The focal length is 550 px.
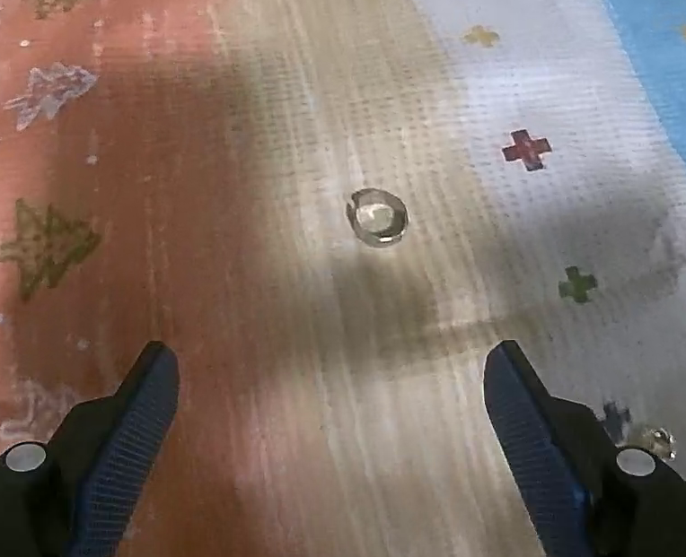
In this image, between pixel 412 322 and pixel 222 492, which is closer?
pixel 222 492

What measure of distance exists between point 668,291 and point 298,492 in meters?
0.160

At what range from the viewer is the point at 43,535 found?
0.064 meters

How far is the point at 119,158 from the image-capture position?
19.3 cm

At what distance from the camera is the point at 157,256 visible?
0.603 ft

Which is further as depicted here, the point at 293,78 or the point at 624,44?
the point at 624,44

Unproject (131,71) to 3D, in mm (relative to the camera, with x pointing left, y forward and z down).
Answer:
(88, 204, -84)

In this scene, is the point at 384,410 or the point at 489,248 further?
the point at 489,248

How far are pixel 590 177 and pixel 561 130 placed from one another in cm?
2.4

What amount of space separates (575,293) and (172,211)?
0.151 metres

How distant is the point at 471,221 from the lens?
0.656ft

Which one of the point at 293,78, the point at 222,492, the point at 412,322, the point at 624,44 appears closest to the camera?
the point at 222,492

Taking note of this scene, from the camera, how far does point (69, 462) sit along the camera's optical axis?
78mm

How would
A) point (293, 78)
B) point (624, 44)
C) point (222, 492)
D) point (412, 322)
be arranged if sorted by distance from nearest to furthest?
1. point (222, 492)
2. point (412, 322)
3. point (293, 78)
4. point (624, 44)

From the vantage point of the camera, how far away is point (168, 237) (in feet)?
0.613

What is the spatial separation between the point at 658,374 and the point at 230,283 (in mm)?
164

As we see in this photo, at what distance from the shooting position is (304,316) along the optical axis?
184 mm

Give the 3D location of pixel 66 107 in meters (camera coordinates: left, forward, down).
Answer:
(0.112, 0.196, -0.067)

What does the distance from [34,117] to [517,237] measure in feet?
0.648

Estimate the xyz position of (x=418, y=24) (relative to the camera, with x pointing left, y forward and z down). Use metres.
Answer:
(-0.034, 0.225, -0.112)

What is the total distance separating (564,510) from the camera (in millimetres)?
76

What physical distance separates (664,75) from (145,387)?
0.888 ft

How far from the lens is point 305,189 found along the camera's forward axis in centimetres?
19.7
